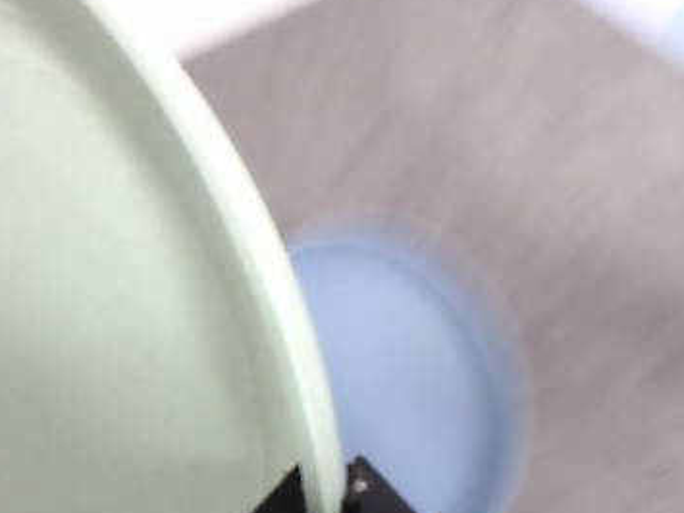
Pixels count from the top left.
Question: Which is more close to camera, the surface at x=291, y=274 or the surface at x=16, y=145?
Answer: surface at x=291, y=274

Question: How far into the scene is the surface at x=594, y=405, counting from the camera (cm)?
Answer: 63.8

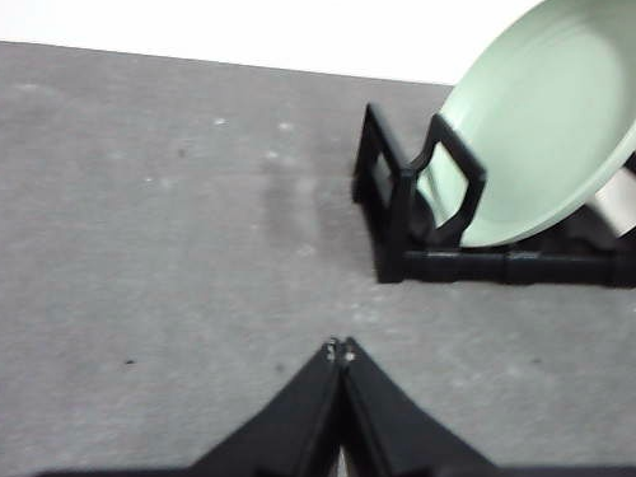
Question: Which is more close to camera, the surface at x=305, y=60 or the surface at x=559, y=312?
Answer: surface at x=559, y=312

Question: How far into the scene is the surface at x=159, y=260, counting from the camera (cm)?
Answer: 35.6

